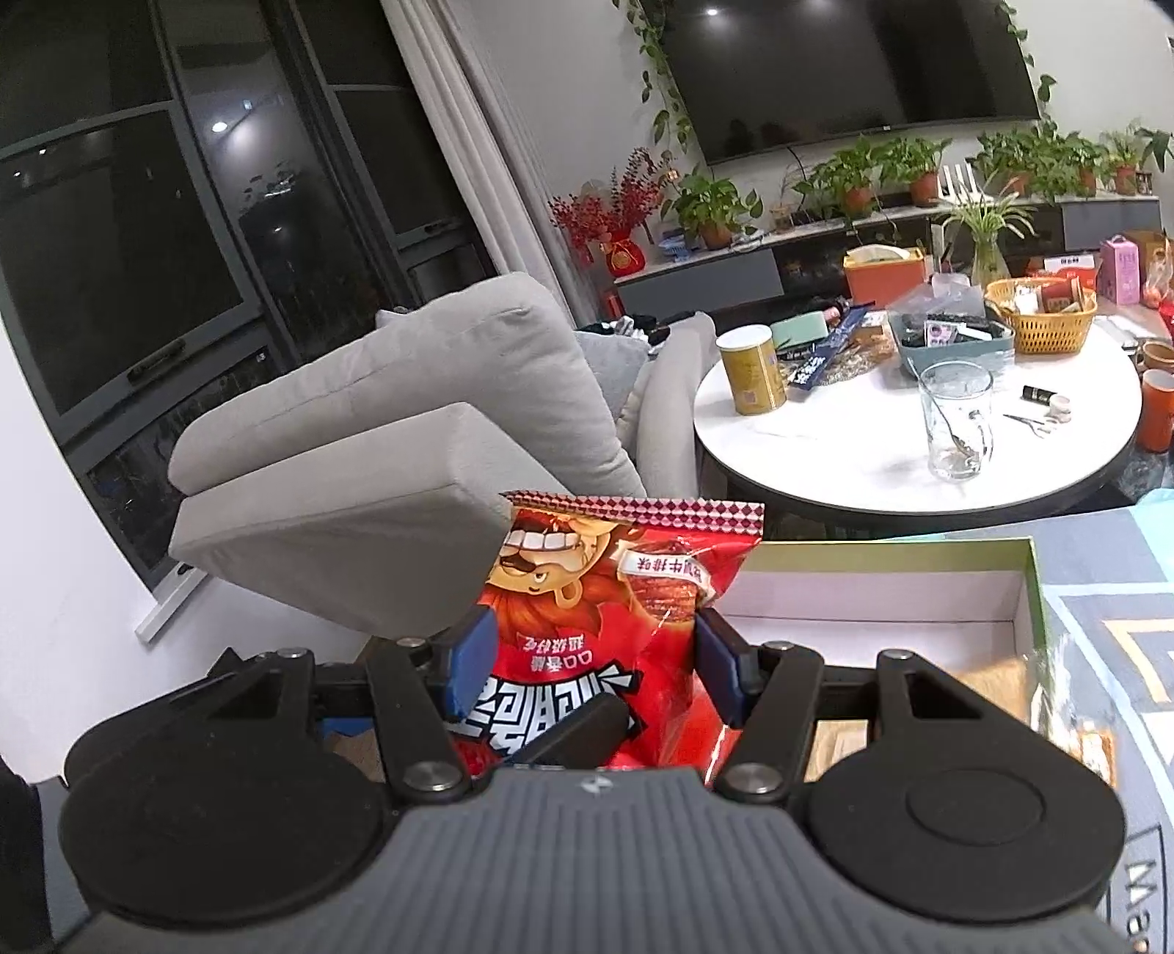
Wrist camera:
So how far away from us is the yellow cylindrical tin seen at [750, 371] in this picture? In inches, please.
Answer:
Estimated at 29 inches.
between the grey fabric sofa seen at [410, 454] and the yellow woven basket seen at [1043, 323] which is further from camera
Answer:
That's the yellow woven basket.
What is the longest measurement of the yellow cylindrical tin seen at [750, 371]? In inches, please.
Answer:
About 5 inches.
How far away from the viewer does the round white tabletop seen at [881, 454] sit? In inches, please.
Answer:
It's about 23 inches away.
